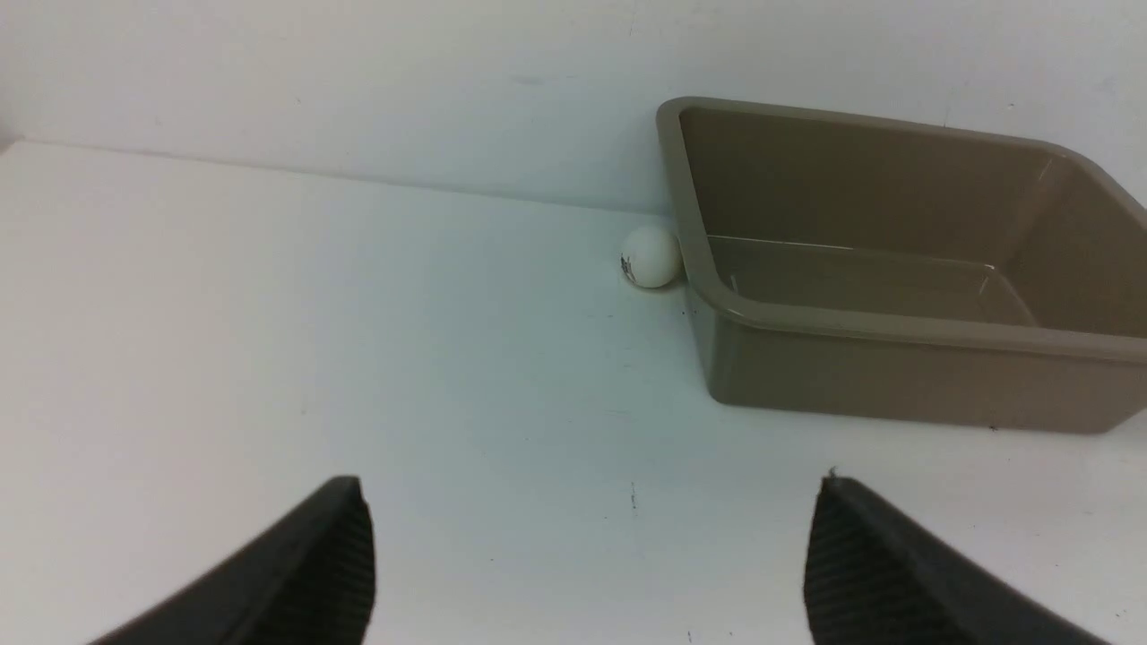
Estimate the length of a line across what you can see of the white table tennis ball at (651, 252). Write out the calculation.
True size: about 3.9 cm
Endpoints: (651, 226), (651, 288)
Size in the image = 288 - 226 = 62 px
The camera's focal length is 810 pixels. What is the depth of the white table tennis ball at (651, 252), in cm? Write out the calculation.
Depth = focal length * true size / size in the image = 810 * 3.9 / 62 = 51.0 cm
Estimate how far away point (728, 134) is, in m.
0.54
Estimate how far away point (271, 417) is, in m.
0.40
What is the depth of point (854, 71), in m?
0.54
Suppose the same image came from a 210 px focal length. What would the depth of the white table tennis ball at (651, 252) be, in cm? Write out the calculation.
Depth = focal length * true size / size in the image = 210 * 3.9 / 62 = 13.2 cm
